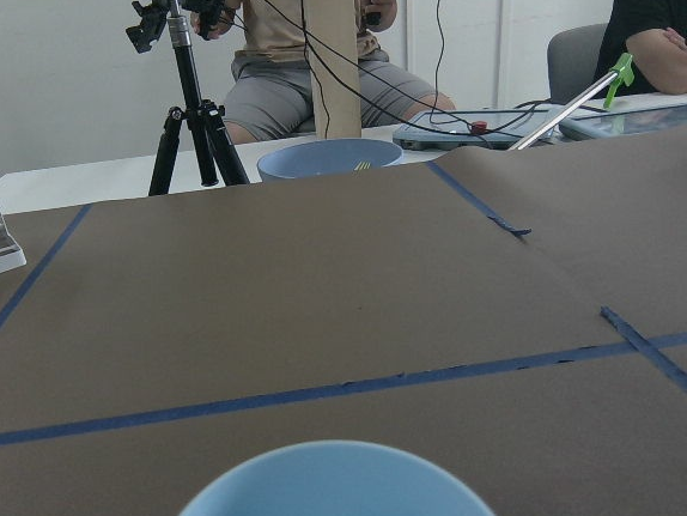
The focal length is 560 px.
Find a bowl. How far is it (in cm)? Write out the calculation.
Pixel: (332, 155)
Edges: (257, 165), (400, 148)
Apparent span = sqrt((400 - 257)^2 + (165 - 148)^2) = 144 px
True span ≈ 19.7 cm
Depth = focal length * true span / apparent span = 560 * 19.7 / 144 = 76.6 cm
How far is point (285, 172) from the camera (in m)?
0.801
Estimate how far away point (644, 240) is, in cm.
42.4
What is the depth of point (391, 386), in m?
0.300
